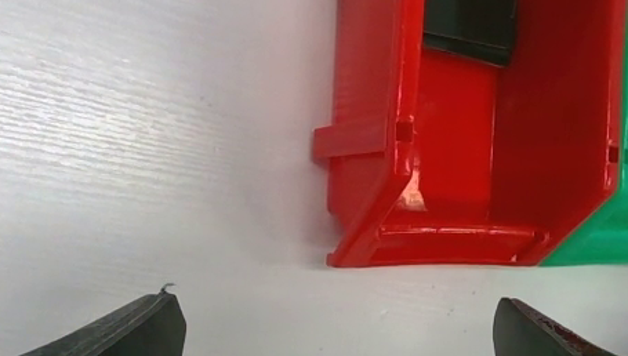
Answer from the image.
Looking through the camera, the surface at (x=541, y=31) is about 305 millimeters away.
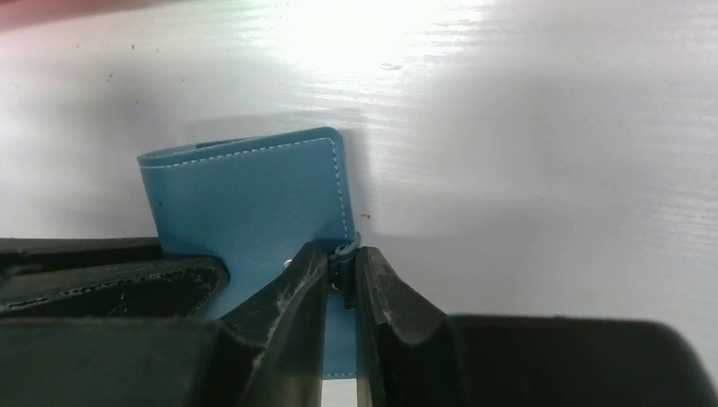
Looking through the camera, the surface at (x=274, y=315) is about 80 millimeters away.
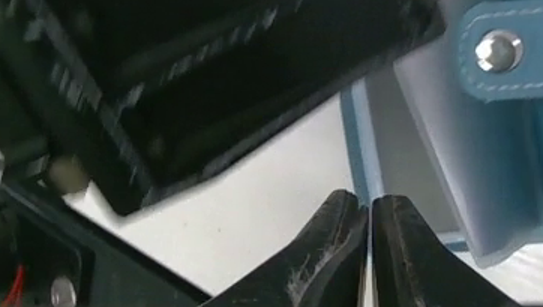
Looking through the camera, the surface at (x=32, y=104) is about 139 millimeters away.
